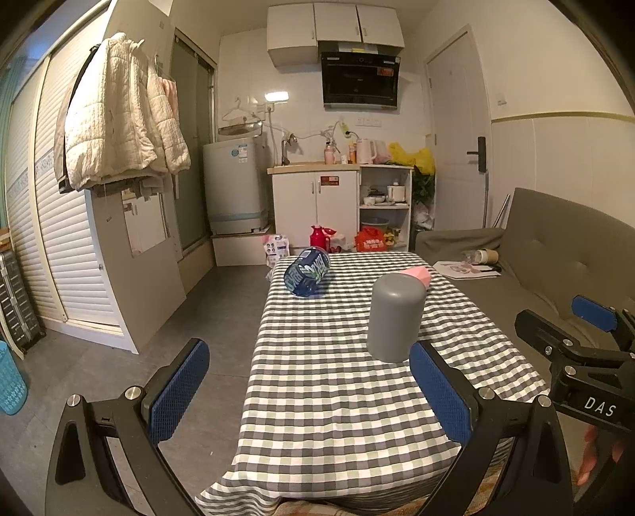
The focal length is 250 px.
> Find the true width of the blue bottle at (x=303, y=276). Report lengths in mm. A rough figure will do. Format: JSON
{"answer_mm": 62}
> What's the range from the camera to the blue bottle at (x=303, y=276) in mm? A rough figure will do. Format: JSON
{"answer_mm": 456}
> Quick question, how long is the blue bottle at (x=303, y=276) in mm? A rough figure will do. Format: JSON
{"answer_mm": 111}
